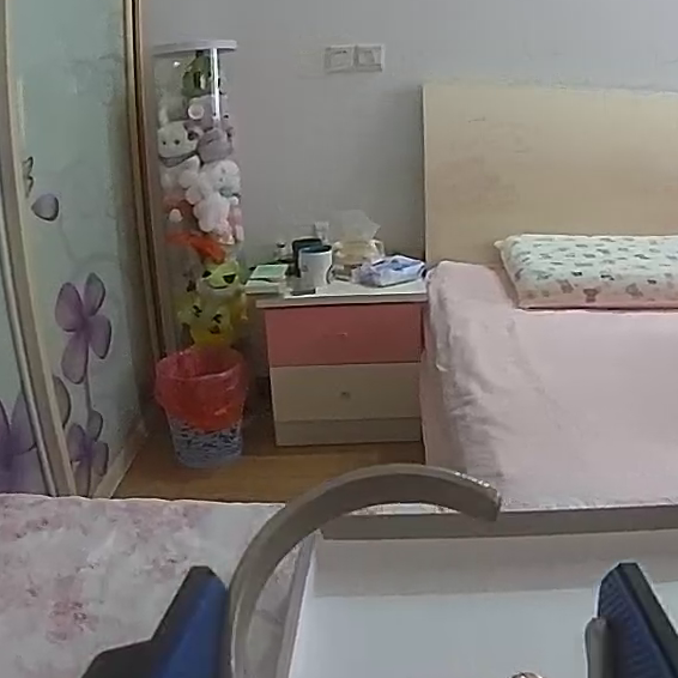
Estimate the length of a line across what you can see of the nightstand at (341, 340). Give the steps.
Real span ≈ 47.0 cm
Edge pixels: (339, 283), (346, 443)
Span in the image = √((346 - 339)² + (443 - 283)²) = 160 px
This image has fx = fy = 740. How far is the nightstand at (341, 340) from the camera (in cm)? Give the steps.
Depth = focal length · real span / span in the image = 740 · 47.0 / 160 = 217.4 cm
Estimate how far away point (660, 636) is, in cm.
9.5
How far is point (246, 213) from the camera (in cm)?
225.0
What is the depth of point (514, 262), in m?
1.989
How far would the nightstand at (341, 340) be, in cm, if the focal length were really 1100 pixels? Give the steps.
Depth = focal length · real span / span in the image = 1100 · 47.0 / 160 = 323.1 cm
